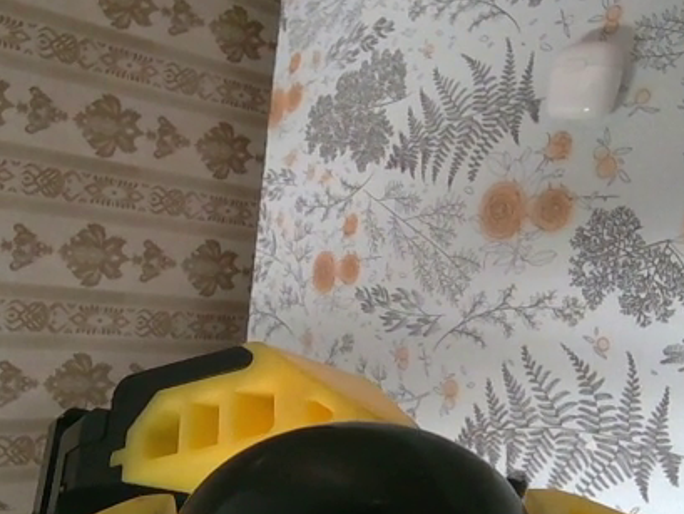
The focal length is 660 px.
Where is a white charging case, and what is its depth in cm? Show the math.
Pixel: (589, 72)
Edge pixels: (586, 42), (586, 118)
Size in pixels = 118 - 42 = 76 px
Real size ~ 4.3 cm
Depth = focal length * real size / size in pixels = 660 * 4.3 / 76 = 37.3 cm
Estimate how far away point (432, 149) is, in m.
0.505
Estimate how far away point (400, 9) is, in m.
0.554
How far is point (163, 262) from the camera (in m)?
0.754
